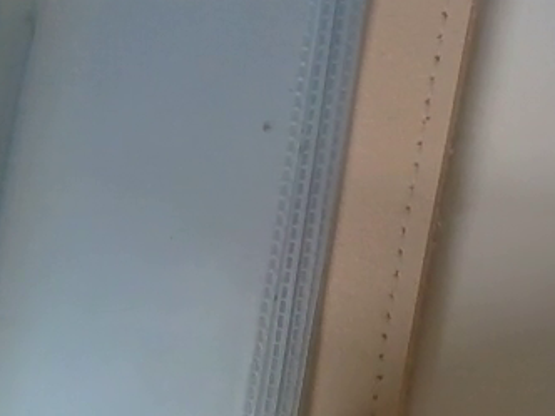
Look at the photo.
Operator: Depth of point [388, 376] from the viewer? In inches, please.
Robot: ~3.6in
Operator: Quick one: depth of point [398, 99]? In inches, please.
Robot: ~3.7in
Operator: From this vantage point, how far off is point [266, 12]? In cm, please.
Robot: ~10.2cm
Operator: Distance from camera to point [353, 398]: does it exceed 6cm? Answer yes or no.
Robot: yes
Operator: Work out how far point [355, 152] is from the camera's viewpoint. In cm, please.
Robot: ~9.7cm
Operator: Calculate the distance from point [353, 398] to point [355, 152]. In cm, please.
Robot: ~3.5cm
